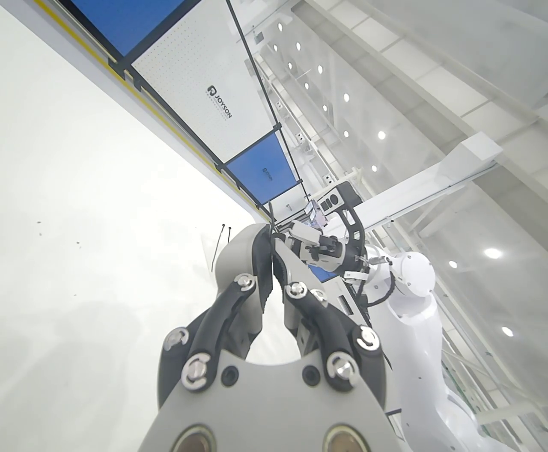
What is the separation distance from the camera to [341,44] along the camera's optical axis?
384.0 cm

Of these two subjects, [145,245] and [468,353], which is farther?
[468,353]

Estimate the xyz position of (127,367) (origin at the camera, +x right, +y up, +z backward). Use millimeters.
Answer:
(-123, -111, -165)

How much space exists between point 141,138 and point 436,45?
168.81 inches

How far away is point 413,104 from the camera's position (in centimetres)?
313.6

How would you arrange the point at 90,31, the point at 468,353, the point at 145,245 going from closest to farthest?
the point at 145,245, the point at 90,31, the point at 468,353

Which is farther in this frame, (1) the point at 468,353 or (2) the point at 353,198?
(1) the point at 468,353

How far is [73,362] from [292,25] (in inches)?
277.19

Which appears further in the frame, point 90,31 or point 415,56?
point 415,56

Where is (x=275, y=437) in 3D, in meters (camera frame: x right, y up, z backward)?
(0.001, -0.048, -0.045)

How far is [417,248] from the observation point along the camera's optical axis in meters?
4.28

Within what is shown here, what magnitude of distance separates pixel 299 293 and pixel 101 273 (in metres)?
0.20

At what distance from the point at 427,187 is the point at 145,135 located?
3.68 metres

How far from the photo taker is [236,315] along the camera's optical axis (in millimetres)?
84

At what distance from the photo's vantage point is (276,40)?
4.96 m

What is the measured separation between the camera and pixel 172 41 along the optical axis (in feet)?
4.95

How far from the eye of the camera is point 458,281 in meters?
3.65

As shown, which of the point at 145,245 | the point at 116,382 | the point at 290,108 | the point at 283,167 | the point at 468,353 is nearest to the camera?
the point at 116,382

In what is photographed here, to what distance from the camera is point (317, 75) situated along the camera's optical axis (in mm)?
4626

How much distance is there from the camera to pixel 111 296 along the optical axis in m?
0.18

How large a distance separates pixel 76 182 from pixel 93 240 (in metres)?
0.07

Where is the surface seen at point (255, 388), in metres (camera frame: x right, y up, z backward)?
(-0.004, -0.043, -0.055)

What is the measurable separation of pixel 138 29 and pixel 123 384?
7.774 ft
